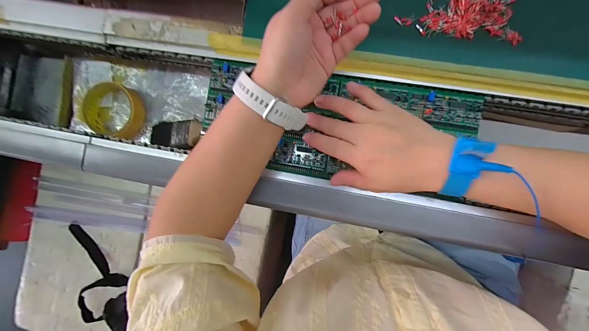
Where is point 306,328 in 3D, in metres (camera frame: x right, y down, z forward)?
(0.010, 0.139, 0.218)

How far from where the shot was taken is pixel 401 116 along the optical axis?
24.7 centimetres

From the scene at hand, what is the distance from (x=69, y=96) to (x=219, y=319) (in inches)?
18.26

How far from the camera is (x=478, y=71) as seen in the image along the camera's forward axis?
0.291 meters

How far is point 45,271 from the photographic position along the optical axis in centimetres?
58.4

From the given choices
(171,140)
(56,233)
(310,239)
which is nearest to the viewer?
(171,140)

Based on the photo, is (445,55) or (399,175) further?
(445,55)

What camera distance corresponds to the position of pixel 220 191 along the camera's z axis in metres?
0.248

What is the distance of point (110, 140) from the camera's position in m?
0.351

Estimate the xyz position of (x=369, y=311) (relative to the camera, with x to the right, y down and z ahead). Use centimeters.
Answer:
(7.3, 14.2, 24.9)

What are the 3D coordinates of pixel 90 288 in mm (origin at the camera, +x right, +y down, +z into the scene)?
(-438, 264, 550)

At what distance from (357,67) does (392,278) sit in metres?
0.243

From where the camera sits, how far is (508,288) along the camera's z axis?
0.419 metres

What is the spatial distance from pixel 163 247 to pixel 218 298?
7.6cm

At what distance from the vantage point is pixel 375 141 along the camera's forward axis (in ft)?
0.813

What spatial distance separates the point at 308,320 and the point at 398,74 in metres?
0.279

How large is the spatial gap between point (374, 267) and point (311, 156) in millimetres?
156

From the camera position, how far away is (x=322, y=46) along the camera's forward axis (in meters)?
0.248

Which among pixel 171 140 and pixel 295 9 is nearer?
pixel 295 9

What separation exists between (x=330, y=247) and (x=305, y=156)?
0.213 metres

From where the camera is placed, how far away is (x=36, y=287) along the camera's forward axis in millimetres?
579

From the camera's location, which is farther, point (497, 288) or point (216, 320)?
point (497, 288)

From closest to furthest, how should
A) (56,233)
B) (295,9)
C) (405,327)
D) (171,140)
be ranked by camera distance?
(295,9) → (405,327) → (171,140) → (56,233)
